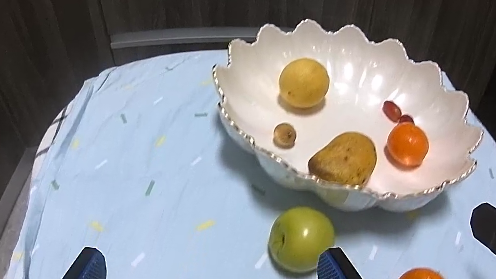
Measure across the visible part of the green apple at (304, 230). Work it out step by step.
Physical span ≈ 5.1 cm
Edges: (278, 269), (319, 210)
Apparent span = √((319 − 278)² + (269 − 210)²) = 72 px
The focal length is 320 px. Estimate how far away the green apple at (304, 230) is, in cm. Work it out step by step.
Distance from the camera = focal length × physical span ÷ apparent span = 320 × 5.1 ÷ 72 = 22.7 cm
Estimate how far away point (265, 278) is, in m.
0.23
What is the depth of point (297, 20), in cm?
61.4
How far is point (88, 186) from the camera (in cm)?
28.7
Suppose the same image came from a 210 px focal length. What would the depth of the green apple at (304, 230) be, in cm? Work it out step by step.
Distance from the camera = focal length × physical span ÷ apparent span = 210 × 5.1 ÷ 72 = 14.9 cm
